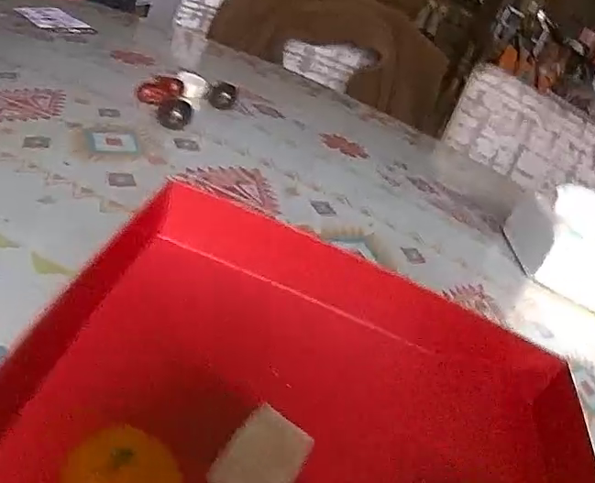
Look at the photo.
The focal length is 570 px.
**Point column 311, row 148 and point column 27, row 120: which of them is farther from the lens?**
point column 311, row 148

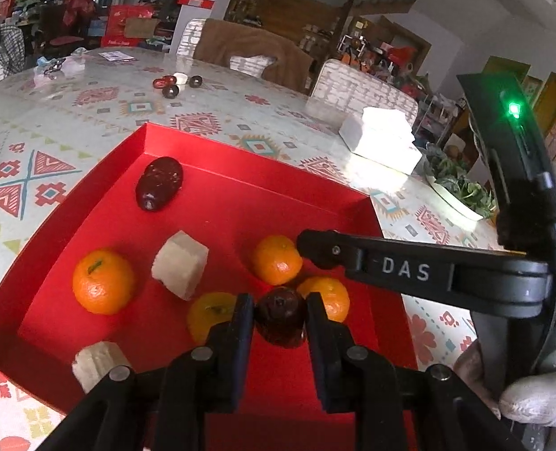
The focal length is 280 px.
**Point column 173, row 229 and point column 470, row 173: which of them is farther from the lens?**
point column 470, row 173

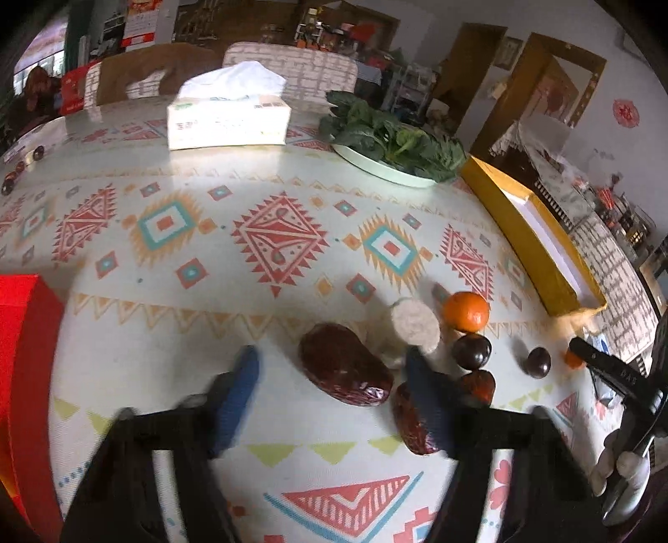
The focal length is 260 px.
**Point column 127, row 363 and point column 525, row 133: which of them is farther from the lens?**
point column 525, row 133

